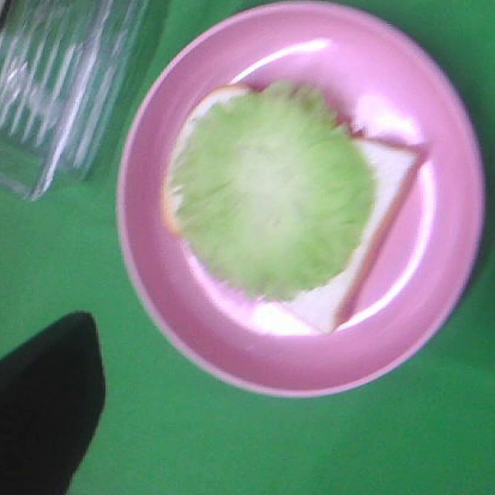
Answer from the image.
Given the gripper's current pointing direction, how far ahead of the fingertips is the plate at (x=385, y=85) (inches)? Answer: 8.8 in ahead.
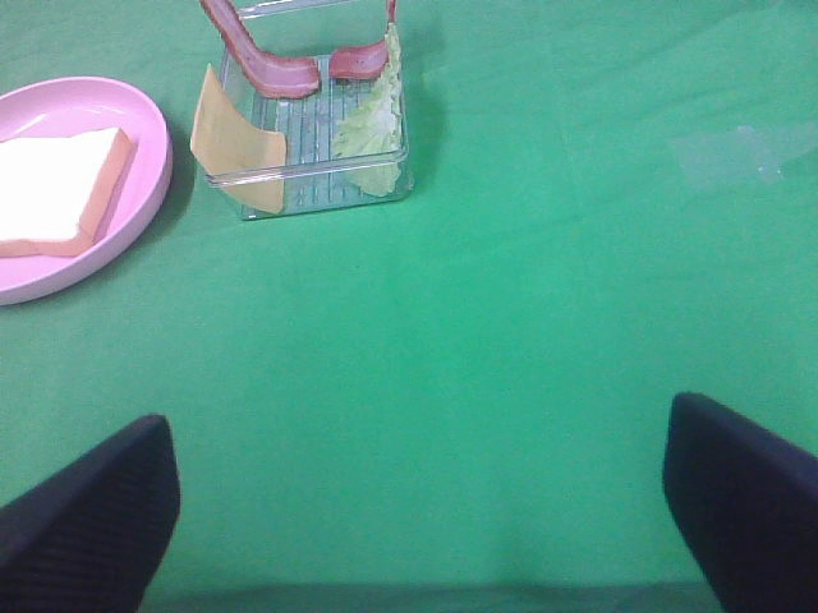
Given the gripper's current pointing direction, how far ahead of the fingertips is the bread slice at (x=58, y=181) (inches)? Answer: 13.8 in ahead.
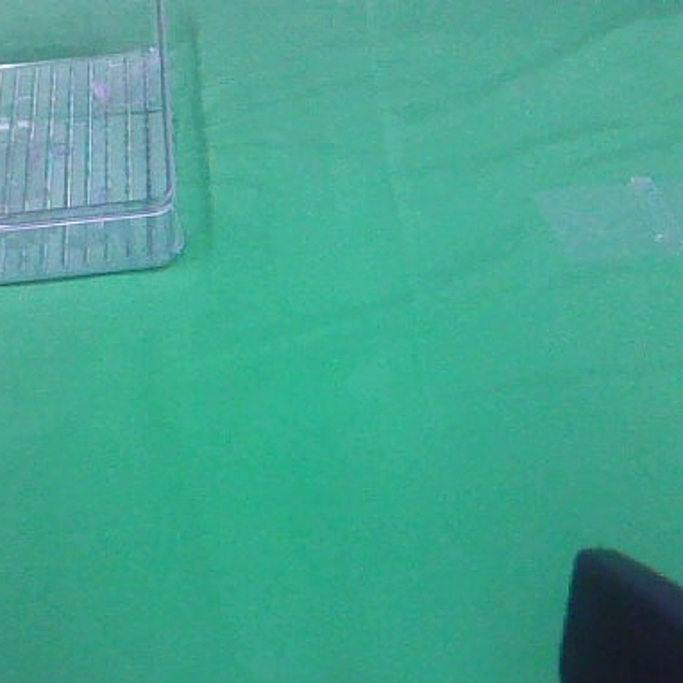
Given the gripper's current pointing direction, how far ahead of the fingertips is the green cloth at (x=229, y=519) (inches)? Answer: 8.5 in ahead.
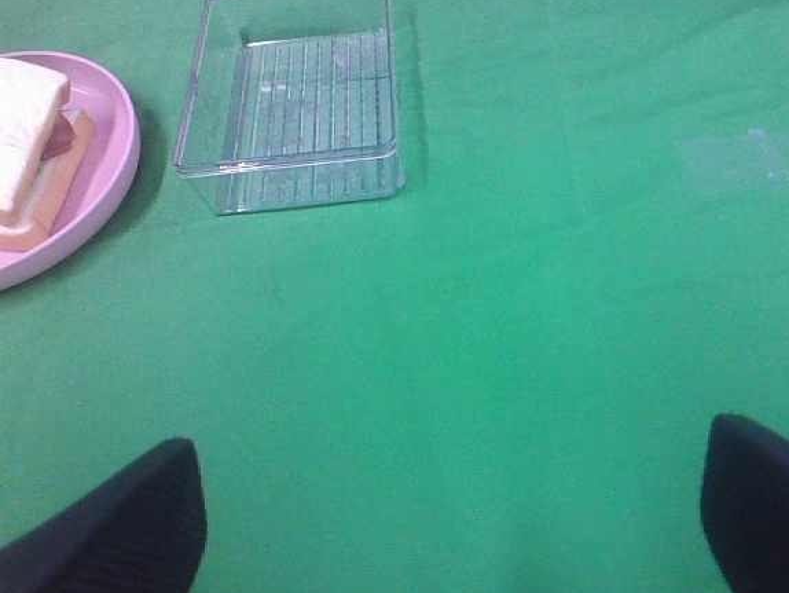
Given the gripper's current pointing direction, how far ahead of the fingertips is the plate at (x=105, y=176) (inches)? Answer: 14.1 in ahead.
